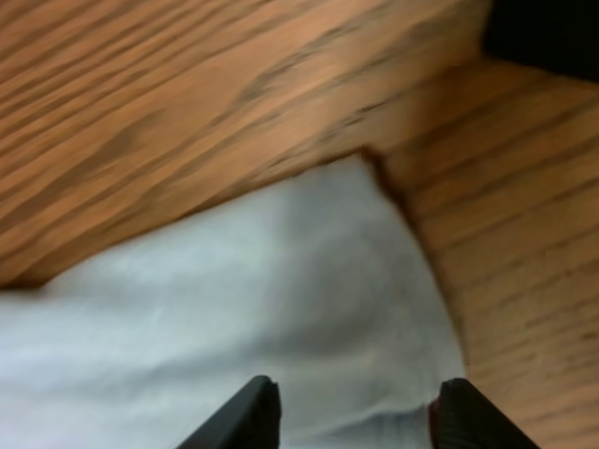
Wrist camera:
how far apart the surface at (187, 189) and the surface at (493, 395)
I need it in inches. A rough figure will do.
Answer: ~4 in
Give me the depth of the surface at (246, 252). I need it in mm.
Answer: ~136 mm
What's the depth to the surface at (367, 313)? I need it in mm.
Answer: ~132 mm
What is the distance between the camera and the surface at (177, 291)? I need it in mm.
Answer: ~146 mm
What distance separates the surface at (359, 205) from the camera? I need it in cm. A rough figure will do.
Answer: ~12 cm
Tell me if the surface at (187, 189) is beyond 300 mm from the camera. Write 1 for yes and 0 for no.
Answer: 0
